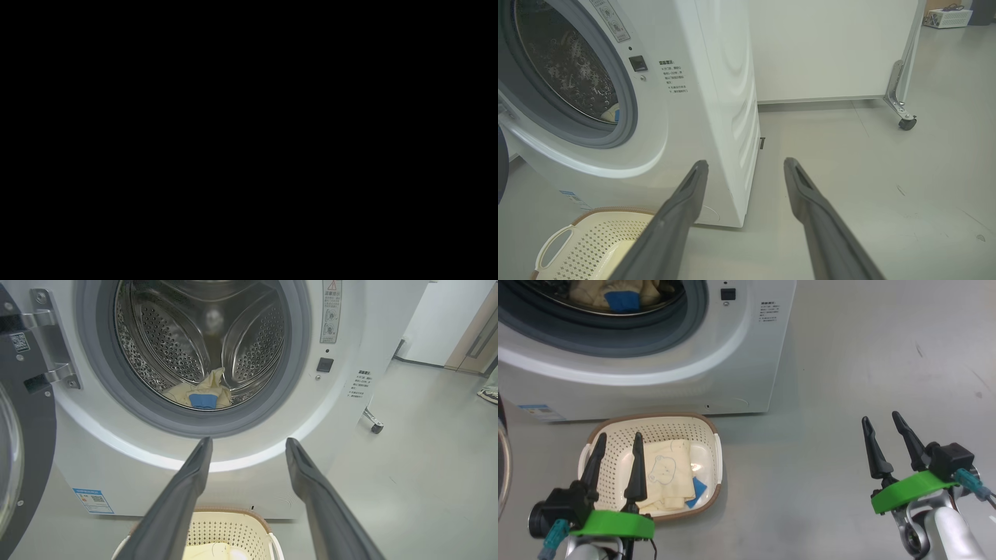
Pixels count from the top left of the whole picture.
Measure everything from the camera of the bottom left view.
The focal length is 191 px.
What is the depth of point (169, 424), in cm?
35.2
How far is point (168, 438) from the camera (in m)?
0.368
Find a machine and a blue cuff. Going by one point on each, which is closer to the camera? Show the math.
Machine: pixel (116, 466), depth ≈ 37.3 cm
Blue cuff: pixel (200, 397), depth ≈ 45.3 cm
Comparison: 37.3 < 45.3
Closer: machine
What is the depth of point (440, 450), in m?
0.982
